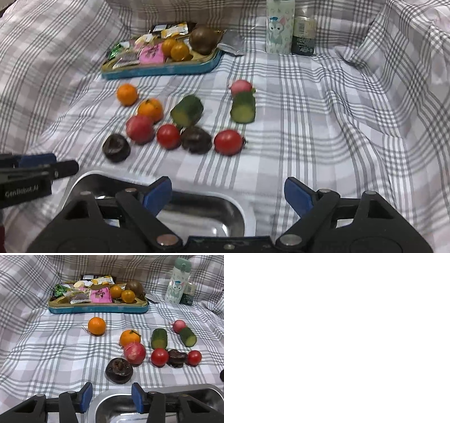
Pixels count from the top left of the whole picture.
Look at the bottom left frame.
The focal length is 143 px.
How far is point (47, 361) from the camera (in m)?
0.255
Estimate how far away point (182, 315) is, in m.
0.428
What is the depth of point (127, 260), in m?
0.439
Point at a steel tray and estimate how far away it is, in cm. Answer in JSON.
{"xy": [215, 394], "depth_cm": 21.4}
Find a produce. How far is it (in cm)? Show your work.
Location: (134, 353)
Endpoints: (127, 345), (143, 360)
Size in pixels = √((143 - 127)² + (360 - 345)²) = 22 px
True size ≈ 4.0 cm
Distance from the camera = focal length · true size / size in pixels = 143 · 4.0 / 22 = 26.0 cm
